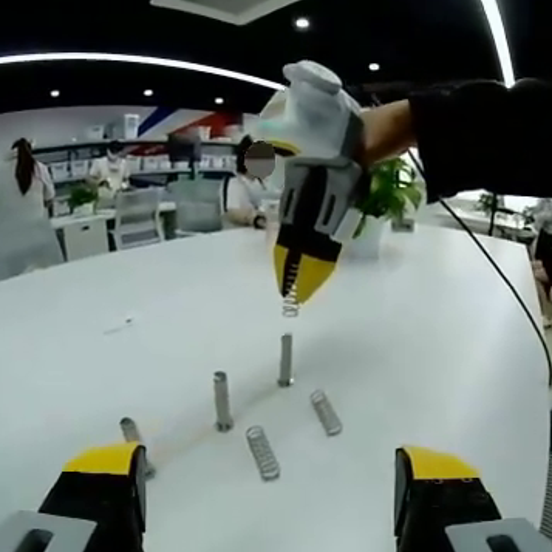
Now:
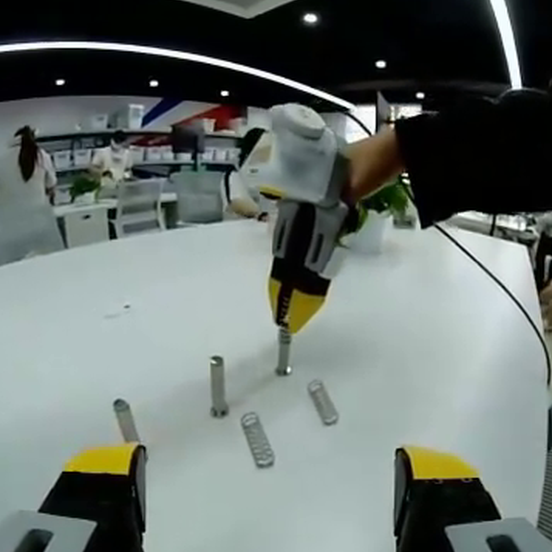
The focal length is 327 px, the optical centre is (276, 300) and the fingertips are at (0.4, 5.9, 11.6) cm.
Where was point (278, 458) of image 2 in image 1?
[283, 470]
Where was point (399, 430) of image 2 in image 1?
[402, 435]
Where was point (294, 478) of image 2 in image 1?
[298, 489]
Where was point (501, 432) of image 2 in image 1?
[503, 436]
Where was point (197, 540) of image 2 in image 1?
out of view
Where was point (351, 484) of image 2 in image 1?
[355, 494]
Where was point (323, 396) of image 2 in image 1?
[326, 407]
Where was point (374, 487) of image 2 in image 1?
[378, 494]
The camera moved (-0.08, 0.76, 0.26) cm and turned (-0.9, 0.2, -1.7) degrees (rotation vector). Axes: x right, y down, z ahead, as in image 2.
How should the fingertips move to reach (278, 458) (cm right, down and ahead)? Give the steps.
Match in image 1: (283, 470)
Lens distortion: too large to triangulate
Depth by eye: about 23.4 cm
Right of the camera: about 0.1 cm
Down from the camera: about 12.3 cm
Offset = (right, down, depth) - fingertips = (0.1, 12.3, 23.4) - (0.4, 5.9, 11.6) = (-0.3, 6.4, 11.8) cm
Between the fingers? no
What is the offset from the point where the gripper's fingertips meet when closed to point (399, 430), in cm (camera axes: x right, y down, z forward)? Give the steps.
Match in image 1: (402, 435)
Lens distortion: too large to triangulate
Depth by eye: about 26.1 cm
Right of the camera: about 11.0 cm
Down from the camera: about 11.6 cm
Offset = (right, down, depth) - fingertips = (11.0, 11.6, 26.1) - (0.4, 5.9, 11.6) = (10.6, 5.7, 14.5) cm
Between the fingers? no
